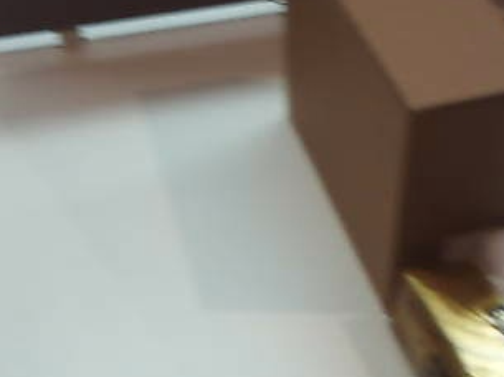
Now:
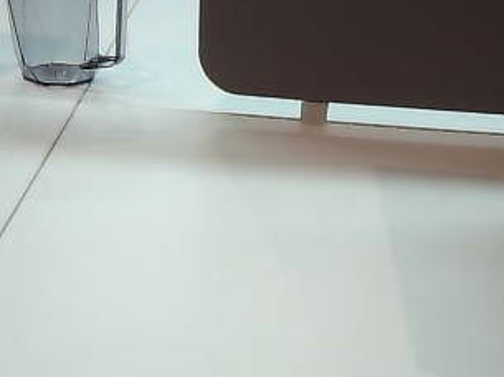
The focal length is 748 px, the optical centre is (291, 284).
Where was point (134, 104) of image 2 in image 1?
out of view
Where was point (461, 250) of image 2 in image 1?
[221, 175]
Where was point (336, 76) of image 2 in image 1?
[83, 4]
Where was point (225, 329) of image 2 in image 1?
[51, 314]
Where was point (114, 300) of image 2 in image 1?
out of view
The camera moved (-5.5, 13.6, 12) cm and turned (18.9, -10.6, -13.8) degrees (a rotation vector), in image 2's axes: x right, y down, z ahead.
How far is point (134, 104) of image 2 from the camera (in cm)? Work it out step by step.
Same point in image 1: out of view, so can't triangulate
Depth ≈ 65.0 cm
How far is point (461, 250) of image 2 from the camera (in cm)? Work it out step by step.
Same point in image 1: (221, 175)
Lens distortion: small
With the camera's turn undone = (221, 175) rotated by (-18.9, 10.6, 13.8) degrees = (358, 426)
Shift in y = 426 − 250 = 176 px
Pixels from centre = 426 − 284 = 142 px
Depth = (focal length × move down − pixels from centre × move ahead) ÷ shift = (748 × 13.6 − 142 × 12) ÷ 176 = (10172.8 − 1704) ÷ 176 = 8468.8 ÷ 176 = 48.1 cm
